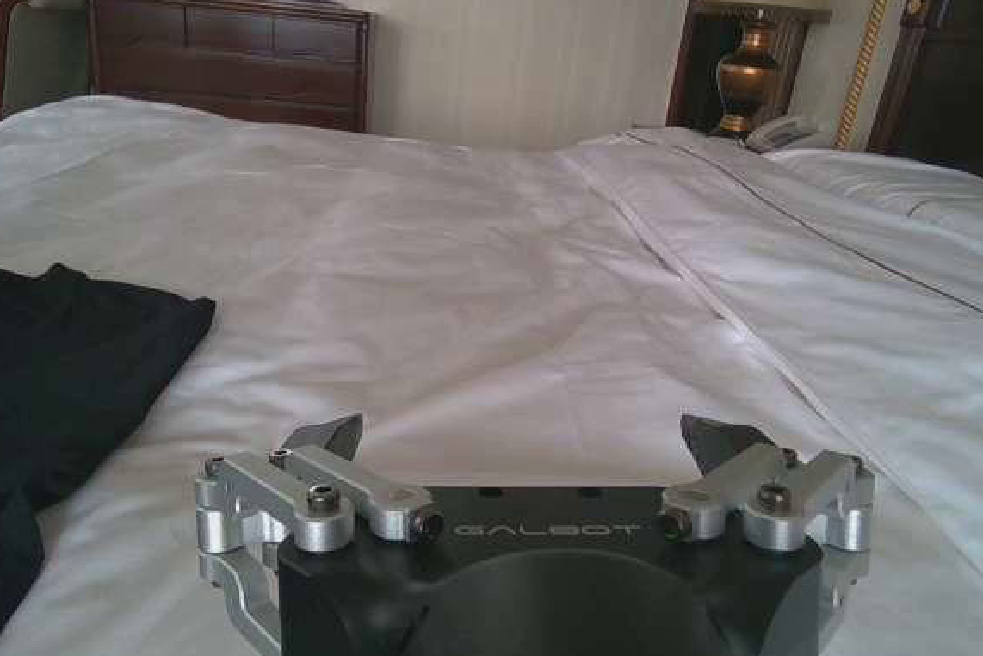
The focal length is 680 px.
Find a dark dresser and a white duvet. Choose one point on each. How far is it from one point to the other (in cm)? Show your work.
Dark dresser: pixel (245, 57), depth ≈ 288.3 cm
White duvet: pixel (520, 312), depth ≈ 69.3 cm
Offset in the image plane ≈ 145.4 cm
Depth offset = 288.3 − 69.3 = 219.0 cm
Distance = √(offset in the image plane² + depth offset²) = √(145.4² + 219.0²) = 262.9 cm
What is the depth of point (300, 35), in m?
2.879
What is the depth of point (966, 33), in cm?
161.7
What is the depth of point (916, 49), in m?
1.753
